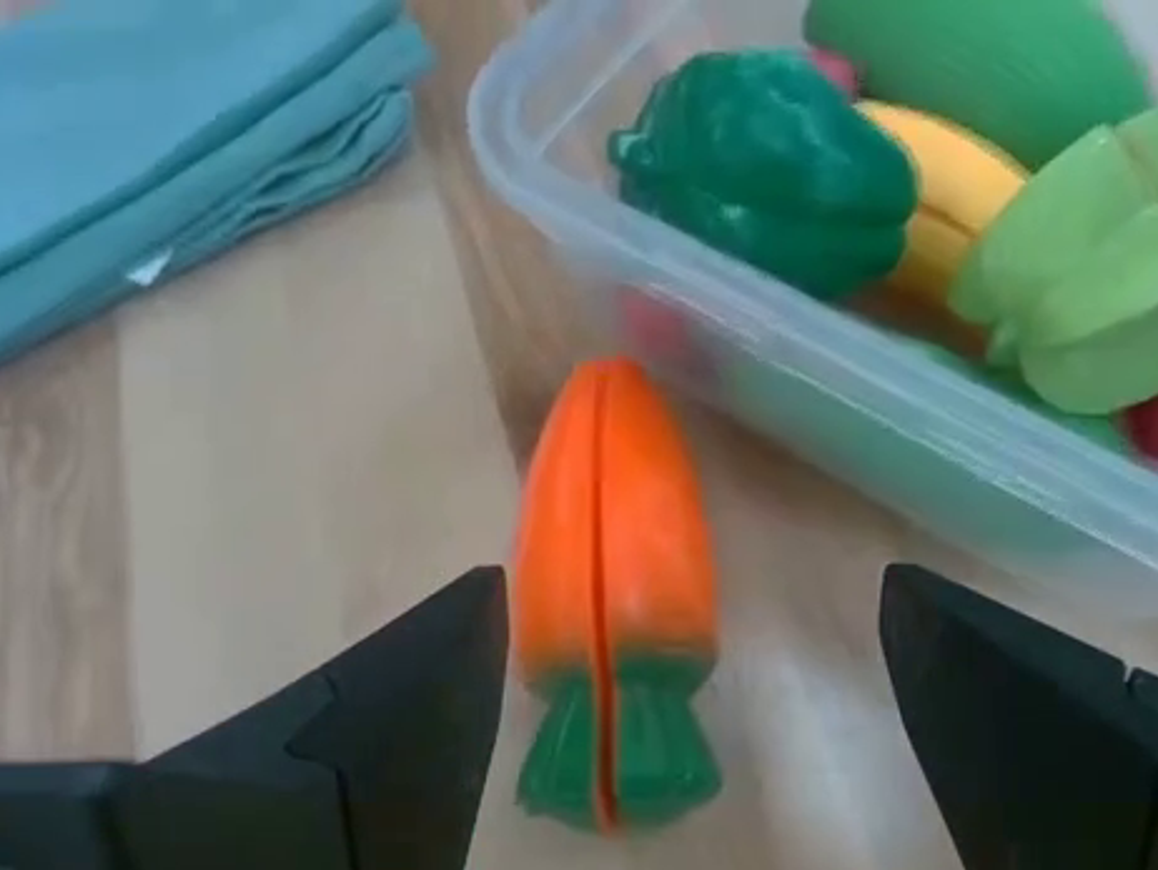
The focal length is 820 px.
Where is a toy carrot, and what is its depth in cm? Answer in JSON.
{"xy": [612, 585], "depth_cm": 13.7}
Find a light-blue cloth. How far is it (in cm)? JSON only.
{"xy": [68, 154], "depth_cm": 21.1}
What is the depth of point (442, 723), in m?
0.078
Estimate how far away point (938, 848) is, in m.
0.151
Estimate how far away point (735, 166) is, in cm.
13.9
